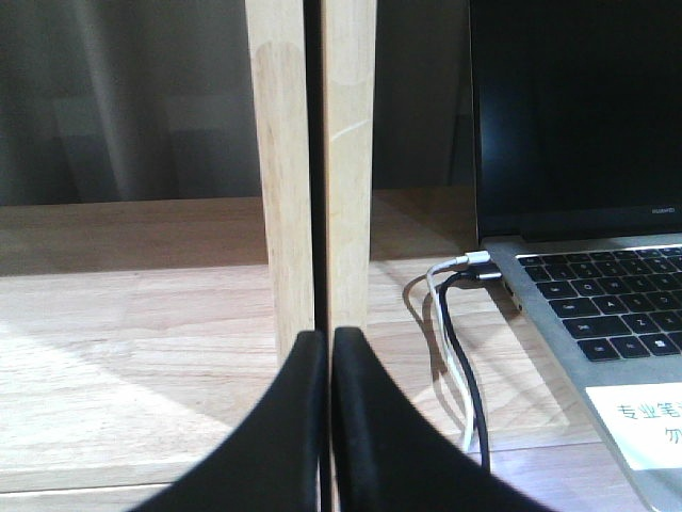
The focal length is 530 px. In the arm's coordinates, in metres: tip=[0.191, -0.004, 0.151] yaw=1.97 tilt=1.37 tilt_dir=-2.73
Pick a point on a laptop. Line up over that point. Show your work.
Laptop: at (597, 309)
Going straight down, the gripper lands: below the picture
Gap right in the picture ≈ 0.175 m
Gap up in the picture ≈ 0.176 m
Picture right, in the arm's axes = (cos(yaw), sin(yaw)) = (cos(1.97), sin(1.97)) = (-0.389, 0.921)
Picture up, in the arm's axes = (-sin(yaw), cos(yaw)) = (-0.921, -0.389)
Move = gap right × picture right + gap up × picture up = 0.175 × (-0.389, 0.921) + 0.176 × (-0.921, -0.389) = (-0.230, 0.093) m
New position = tip + move = (0.191, -0.004) + (-0.230, 0.093) = (-0.039, 0.089) m
Length of the move = √((-0.230)² + 0.093²) = 0.248 m
Already lined up (within 0.02 m)? 0.248 ≥ 0.02, so no
